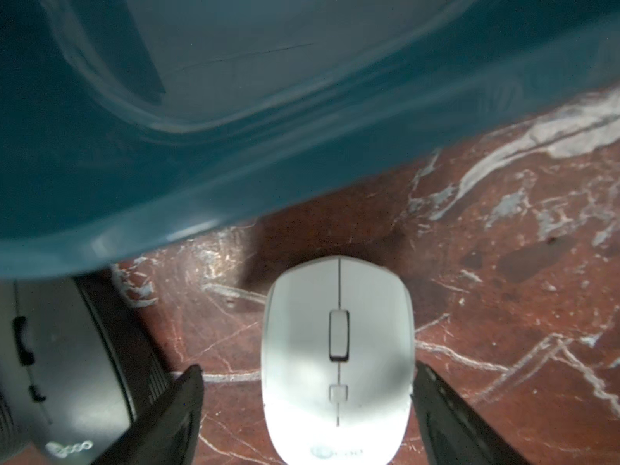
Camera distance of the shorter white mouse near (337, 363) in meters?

0.093 meters, roughly.

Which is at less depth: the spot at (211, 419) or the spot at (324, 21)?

That would be the spot at (324, 21).

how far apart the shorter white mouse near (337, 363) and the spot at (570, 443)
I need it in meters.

Just about 0.149 meters.

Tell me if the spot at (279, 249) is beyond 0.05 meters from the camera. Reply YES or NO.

YES

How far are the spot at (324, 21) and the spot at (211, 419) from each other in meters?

Looks like 0.177 meters.

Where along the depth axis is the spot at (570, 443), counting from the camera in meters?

Roughly 0.139 meters.

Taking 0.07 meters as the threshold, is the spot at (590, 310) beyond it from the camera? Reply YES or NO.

YES

